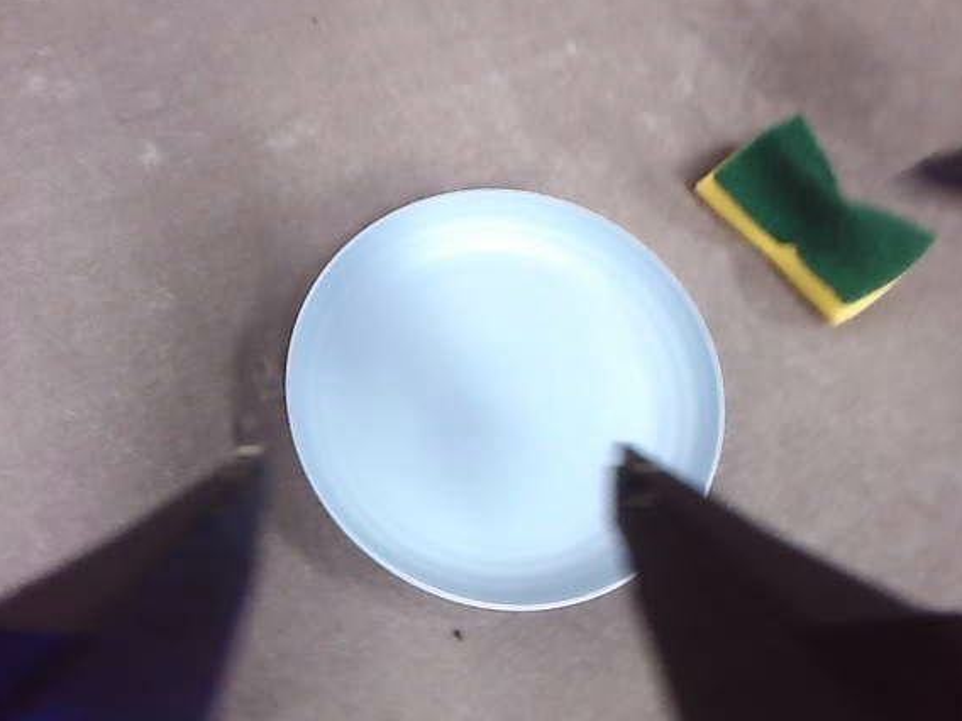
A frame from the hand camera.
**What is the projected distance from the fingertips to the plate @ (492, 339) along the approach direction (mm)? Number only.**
242

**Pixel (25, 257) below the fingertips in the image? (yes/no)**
no

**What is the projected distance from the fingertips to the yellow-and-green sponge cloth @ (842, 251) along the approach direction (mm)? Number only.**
261

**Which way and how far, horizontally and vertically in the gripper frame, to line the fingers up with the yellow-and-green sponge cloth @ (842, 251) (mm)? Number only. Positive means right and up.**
202, -34

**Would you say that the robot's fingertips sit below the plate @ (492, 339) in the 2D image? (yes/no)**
yes

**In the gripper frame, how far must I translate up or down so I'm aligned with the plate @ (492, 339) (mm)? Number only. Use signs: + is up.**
-74

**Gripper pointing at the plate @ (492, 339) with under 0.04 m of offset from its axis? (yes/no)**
no

